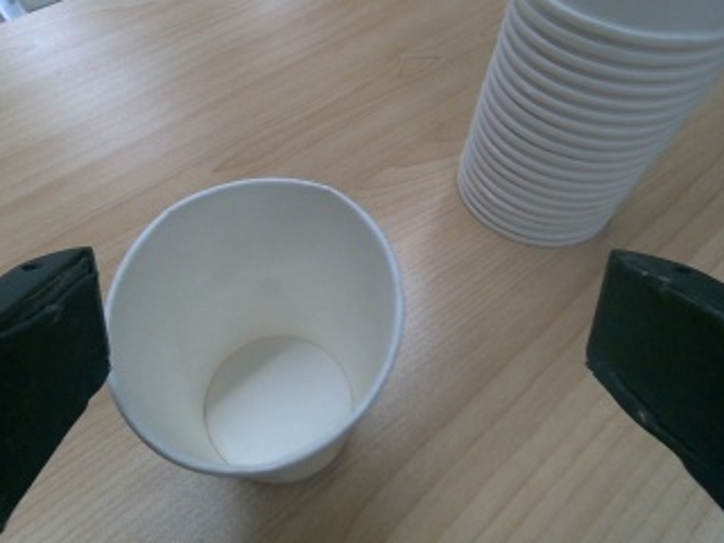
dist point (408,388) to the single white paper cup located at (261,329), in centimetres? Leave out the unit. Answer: 5.9
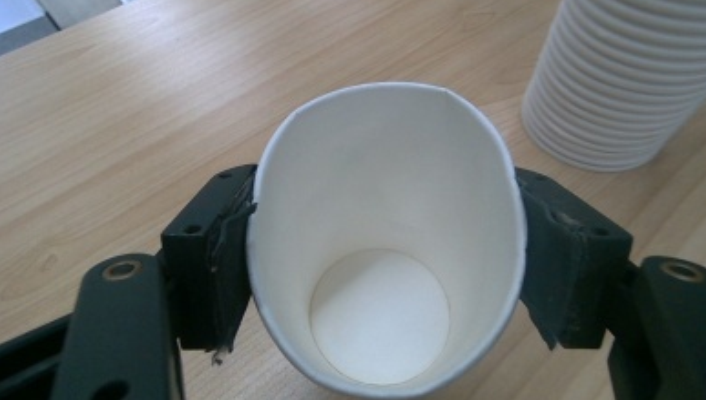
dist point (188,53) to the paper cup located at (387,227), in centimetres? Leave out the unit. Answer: 21.2
